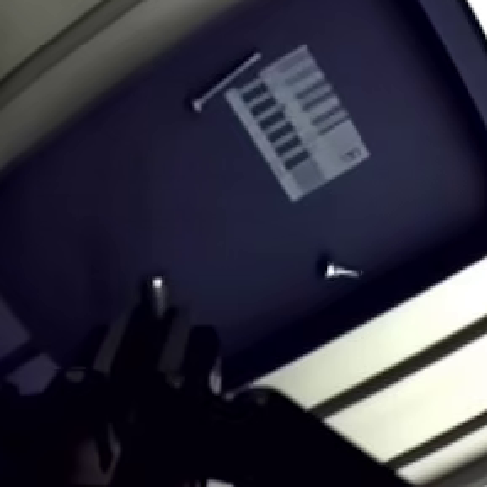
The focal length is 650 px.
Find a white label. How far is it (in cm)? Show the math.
Pixel: (288, 108)
Opposite edges: (265, 69), (331, 179)
Span in pixels = √((331 - 265)² + (179 - 69)²) = 128 px
Physical span ≈ 4.9 cm
Distance from the camera = focal length × physical span / span in pixels = 650 × 4.9 / 128 = 24.9 cm
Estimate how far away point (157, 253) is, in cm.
26.2
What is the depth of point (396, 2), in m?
0.221
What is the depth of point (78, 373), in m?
0.136
